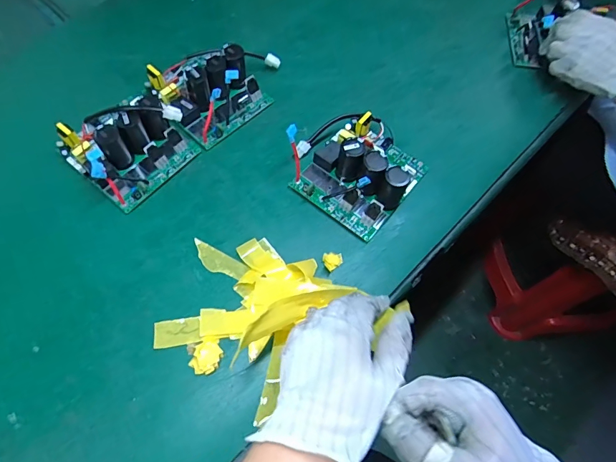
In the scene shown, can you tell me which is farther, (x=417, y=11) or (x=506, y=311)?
(x=506, y=311)

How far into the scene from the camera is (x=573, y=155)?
751mm

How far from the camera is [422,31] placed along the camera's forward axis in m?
0.662

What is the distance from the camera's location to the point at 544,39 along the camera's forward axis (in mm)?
616

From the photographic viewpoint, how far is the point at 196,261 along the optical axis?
17.75 inches

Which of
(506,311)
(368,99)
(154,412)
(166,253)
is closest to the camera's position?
(154,412)

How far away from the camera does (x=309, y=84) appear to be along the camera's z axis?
58.8 centimetres

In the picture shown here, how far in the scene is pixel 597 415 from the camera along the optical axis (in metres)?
1.108

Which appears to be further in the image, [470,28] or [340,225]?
[470,28]

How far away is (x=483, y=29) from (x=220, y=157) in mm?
477

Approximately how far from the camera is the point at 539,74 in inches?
24.10

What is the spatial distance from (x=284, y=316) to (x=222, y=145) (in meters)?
0.261

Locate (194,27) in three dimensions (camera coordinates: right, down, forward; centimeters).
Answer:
(-17.6, -31.5, 62.5)

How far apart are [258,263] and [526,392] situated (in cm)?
102.4

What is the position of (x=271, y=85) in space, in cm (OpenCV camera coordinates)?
(-5.3, -20.9, 58.0)

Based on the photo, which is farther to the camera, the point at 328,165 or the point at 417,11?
the point at 417,11

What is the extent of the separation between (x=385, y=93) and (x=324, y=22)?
18.0 cm

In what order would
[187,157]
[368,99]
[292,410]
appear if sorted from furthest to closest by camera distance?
[368,99]
[187,157]
[292,410]

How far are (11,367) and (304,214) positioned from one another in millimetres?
346

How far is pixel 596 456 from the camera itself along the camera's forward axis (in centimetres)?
104.4

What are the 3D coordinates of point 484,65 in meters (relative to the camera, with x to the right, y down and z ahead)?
(0.261, -0.244, 0.605)

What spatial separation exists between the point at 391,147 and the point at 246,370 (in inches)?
13.06

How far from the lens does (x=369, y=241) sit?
47.2 centimetres
